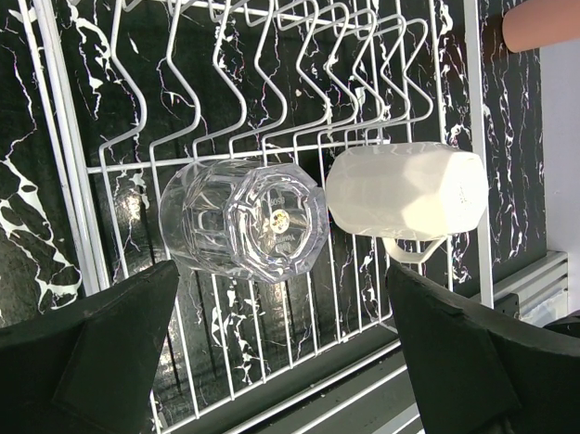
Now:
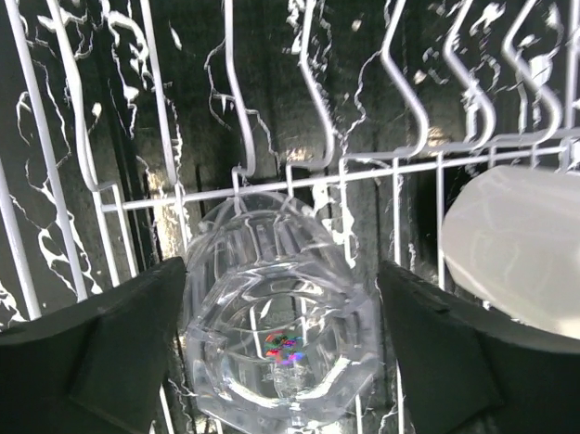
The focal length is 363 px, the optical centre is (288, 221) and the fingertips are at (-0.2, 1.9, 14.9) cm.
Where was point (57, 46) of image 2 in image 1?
[27, 37]
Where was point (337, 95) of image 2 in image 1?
[250, 99]
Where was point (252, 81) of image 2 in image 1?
[192, 84]
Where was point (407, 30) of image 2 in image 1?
[288, 63]
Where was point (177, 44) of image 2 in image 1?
[135, 51]
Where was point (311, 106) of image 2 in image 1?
[234, 104]
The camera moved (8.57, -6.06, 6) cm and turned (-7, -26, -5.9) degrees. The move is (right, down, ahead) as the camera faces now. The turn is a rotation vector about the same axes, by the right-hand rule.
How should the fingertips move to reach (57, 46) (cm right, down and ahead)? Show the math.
Match in image 1: (27, 37)
Lens distortion: small
Without the rotation = (27, 37) rotated by (7, 26, 5.9) degrees = (235, 1)
Parallax in x = 235 - 57 = 178 px
Pixels from centre = 235 - 288 = -53 px
Depth = (focal length · move right - pixels from centre · move ahead) / parallax = (363 · 8.57 - (-53) · 6) / 178 = (3110.91 - (-318)) / 178 = 3428.91 / 178 = 19.3 cm
Right of the camera ≈ -12.5 cm
Down from the camera ≈ -9.4 cm
Offset = (right, down, depth) - fingertips = (-12.5, -9.4, 19.3) - (-0.2, 1.9, 14.9) = (-12.3, -11.3, 4.4) cm
Would the fingertips close on that exact spot? no
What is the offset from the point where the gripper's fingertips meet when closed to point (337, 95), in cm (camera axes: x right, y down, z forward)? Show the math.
Match in image 1: (250, 99)
Lens distortion: small
Without the rotation = (250, 99) rotated by (7, 26, 5.9) degrees = (440, 42)
Parallax in x = 440 - 337 = 103 px
Pixels from centre = 440 - 288 = 152 px
Depth = (focal length · move right - pixels from centre · move ahead) / parallax = (363 · 8.57 - 152 · 6) / 103 = (3110.91 - 912) / 103 = 2198.91 / 103 = 21.3 cm
Right of the camera = (x - centre x) · depth / focal length = (337 - 288) · 21.3 / 363 = 2.9 cm
Down from the camera = (y - centre y) · depth / focal length = (95 - 221) · 21.3 / 363 = -7.4 cm
Offset = (right, down, depth) - fingertips = (2.9, -7.4, 21.3) - (-0.2, 1.9, 14.9) = (3.1, -9.3, 6.4) cm
Would the fingertips close on that exact spot? no
